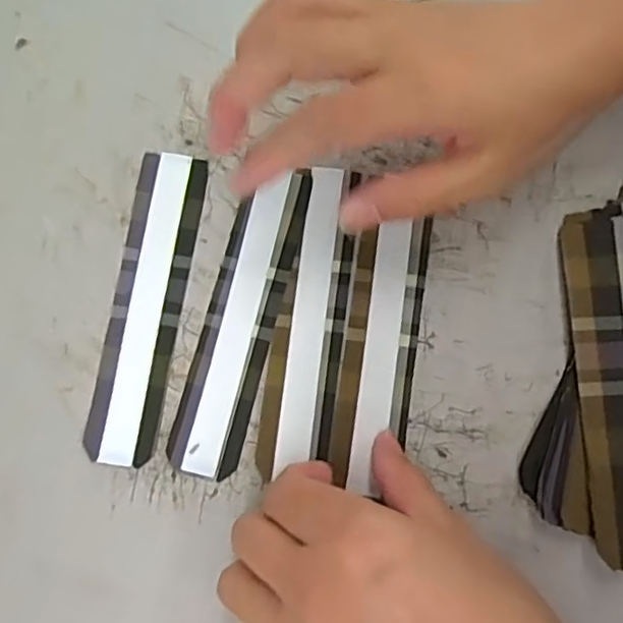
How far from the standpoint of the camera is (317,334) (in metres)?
0.29

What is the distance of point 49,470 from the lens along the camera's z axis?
0.29 meters

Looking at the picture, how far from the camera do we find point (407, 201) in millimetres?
246

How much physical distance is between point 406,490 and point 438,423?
0.04m

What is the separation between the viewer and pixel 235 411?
0.955 feet

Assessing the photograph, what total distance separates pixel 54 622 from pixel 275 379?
13.6 centimetres

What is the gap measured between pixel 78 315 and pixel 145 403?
0.05 m

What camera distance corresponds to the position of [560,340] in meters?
0.29

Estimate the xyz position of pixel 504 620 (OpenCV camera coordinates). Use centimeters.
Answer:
(5.7, 9.2, 19.6)

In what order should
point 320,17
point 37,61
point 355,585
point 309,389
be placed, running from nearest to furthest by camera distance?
point 355,585
point 320,17
point 309,389
point 37,61

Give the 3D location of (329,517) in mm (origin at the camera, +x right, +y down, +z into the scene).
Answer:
(6, 68, 217)

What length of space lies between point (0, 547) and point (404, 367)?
0.19m

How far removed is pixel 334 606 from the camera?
8.17 inches

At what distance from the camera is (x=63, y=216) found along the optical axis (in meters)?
0.31

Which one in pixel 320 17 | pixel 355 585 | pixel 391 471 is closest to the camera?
pixel 355 585

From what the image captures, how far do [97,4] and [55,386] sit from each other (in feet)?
0.62

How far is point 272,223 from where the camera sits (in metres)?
0.30

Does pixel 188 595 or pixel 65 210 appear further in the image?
pixel 65 210

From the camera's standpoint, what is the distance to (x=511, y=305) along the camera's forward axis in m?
0.29

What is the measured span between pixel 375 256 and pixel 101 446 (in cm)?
14.8

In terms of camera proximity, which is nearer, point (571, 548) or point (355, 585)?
point (355, 585)

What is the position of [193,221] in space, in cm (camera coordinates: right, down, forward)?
(-5.5, -4.2, 30.8)

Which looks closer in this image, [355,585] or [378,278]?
[355,585]
